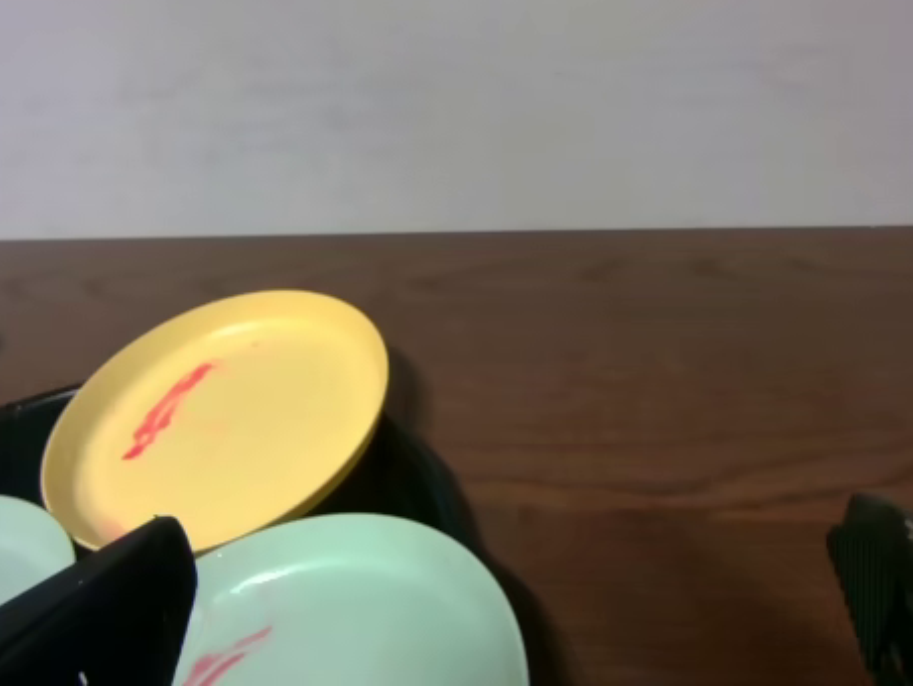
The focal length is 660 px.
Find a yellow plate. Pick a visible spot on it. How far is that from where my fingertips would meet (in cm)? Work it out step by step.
Where the fingertips would meet: pixel (494, 560), depth ≈ 9.5 cm
Yellow plate: pixel (212, 432), depth ≈ 35.1 cm
Ahead = object depth − fingertip depth = 35.1 − 9.5 = 25.6 cm
Right of the fingertips ≈ -15.2 cm
Down from the fingertips ≈ 2.6 cm
Straight-line distance = √(ahead² + right² + down²) = √(25.6² + (-15.2)² + 2.6²) = 29.9 cm
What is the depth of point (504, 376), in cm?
42.4
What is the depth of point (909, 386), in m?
0.38
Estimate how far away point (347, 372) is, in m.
0.36
